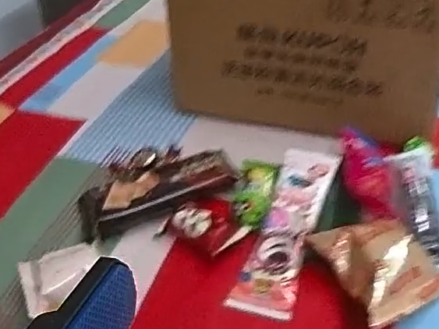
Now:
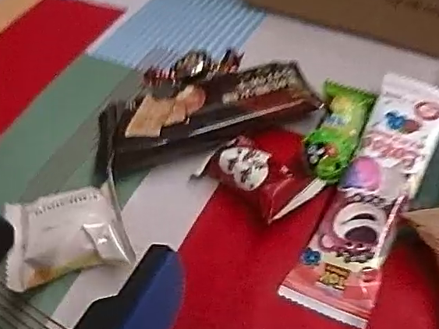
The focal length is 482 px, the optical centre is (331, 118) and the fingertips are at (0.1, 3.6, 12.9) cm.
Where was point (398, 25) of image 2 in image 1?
[294, 113]
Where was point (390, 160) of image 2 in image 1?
[293, 207]
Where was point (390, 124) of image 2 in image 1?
[292, 183]
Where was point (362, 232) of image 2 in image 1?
[278, 255]
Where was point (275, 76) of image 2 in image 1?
[207, 160]
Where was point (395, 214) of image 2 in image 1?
[302, 242]
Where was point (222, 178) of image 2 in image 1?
[178, 233]
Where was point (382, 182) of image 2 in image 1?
[289, 222]
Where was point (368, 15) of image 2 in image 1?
[271, 109]
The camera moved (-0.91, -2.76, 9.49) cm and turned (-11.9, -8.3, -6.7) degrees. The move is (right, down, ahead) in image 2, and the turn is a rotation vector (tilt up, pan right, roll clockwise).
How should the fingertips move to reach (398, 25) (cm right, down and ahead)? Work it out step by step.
Same point in image 1: (294, 113)
Lens distortion: small
Corrected for the turn = (294, 113) rotated by (11.9, 8.3, 6.7) degrees = (371, 11)
Disparity in x = 371 - 398 = -27 px
Pixels from centre = 371 - 331 = 40 px
Depth = (focal length * move right - pixels from centre * move ahead) / disparity = (482 * (-0.91) - 40 * 9.49) / (-27) = (-438.62 - 379.6) / (-27) = -818.22 / (-27) = 30.3 cm
Right of the camera ≈ 4.3 cm
Down from the camera ≈ -6.0 cm
Offset = (right, down, depth) - fingertips = (4.3, -6.0, 30.3) - (0.1, 3.6, 12.9) = (4.2, -9.6, 17.4) cm
Between the fingers? no
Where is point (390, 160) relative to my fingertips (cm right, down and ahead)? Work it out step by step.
Same point in image 1: (293, 207)
Lens distortion: small
Corrected for the turn = (293, 207) rotated by (11.9, 8.3, 6.7) degrees = (359, 105)
Disparity in y = 105 - 160 = -55 px
Pixels from centre = 105 - 118 = -13 px
Depth = (focal length * move down - pixels from centre * move ahead) / disparity = (482 * (-2.76) - (-13) * 9.49) / (-55) = (-1330.32 - (-123.37)) / (-55) = -1206.95 / (-55) = 21.9 cm
Right of the camera = (x - centre x) * depth / focal length = (390 - 331) * 21.9 / 482 = 2.7 cm
Down from the camera = (y - centre y) * depth / focal length = (160 - 118) * 21.9 / 482 = 1.9 cm
Offset = (right, down, depth) - fingertips = (2.7, 1.9, 21.9) - (0.1, 3.6, 12.9) = (2.6, -1.7, 9.0) cm
Between the fingers? no
